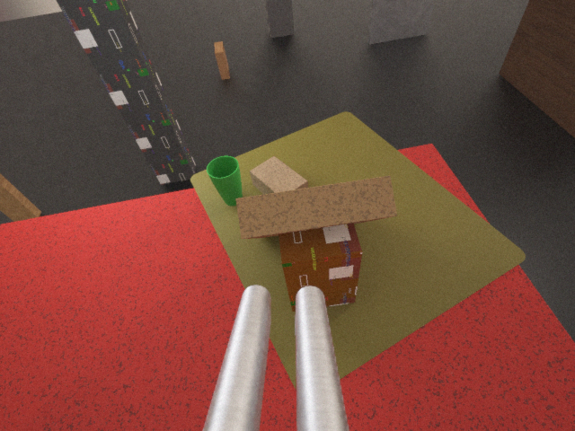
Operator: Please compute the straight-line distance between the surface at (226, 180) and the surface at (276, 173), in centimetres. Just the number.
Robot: 9
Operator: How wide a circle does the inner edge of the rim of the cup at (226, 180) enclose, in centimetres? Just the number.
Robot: 5
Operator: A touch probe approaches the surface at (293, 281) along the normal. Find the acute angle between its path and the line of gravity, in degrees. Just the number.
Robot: 90
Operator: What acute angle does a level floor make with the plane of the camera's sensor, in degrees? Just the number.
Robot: 39
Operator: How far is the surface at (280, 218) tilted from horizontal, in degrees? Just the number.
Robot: 36
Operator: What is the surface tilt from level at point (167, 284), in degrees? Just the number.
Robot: 0
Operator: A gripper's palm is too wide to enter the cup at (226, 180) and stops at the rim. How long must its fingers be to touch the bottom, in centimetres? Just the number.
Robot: 8
